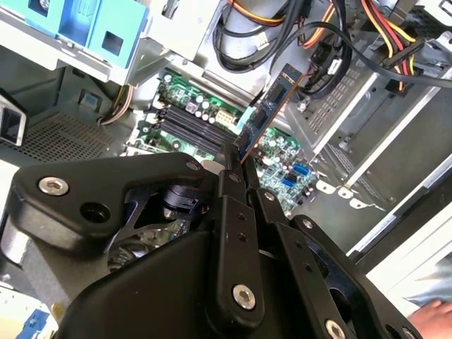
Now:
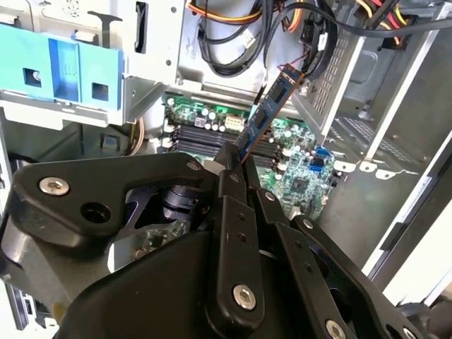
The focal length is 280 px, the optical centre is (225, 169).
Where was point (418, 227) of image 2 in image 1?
[371, 259]
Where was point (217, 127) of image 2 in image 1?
[207, 118]
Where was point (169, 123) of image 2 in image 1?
[160, 100]
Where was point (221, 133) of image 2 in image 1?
[209, 124]
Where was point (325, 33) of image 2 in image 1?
[340, 59]
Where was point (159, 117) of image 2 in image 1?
[151, 91]
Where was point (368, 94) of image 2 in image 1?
[353, 127]
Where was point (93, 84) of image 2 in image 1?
[107, 33]
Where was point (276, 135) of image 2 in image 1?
[260, 142]
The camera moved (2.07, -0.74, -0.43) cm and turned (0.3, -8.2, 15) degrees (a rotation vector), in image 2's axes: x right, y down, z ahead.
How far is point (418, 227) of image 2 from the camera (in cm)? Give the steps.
Match in image 1: (371, 259)
Lens distortion: small
With the camera's turn undone = (371, 259) rotated by (-0.3, 8.2, -15) degrees = (448, 219)
Parallax in x = 448 - 418 = 30 px
Pixels from centre = 448 - 225 = 223 px
Depth = (focal length · move right - pixels from centre · move ahead) / parallax = (280 · 2.07 - 223 · (-0.43)) / 30 = (579.6 - (-95.89)) / 30 = 675.49 / 30 = 22.5 cm
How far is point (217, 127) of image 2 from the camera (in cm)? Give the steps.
Match in image 1: (207, 118)
Lens distortion: small
With the camera's turn undone = (207, 118) rotated by (-0.3, 8.2, -15) degrees = (234, 121)
Parallax in x = 234 - 217 = 17 px
Pixels from centre = 234 - 225 = 9 px
Depth = (focal length · move right - pixels from centre · move ahead) / parallax = (280 · 2.07 - 9 · (-0.43)) / 17 = (579.6 - (-3.87)) / 17 = 583.47 / 17 = 34.3 cm
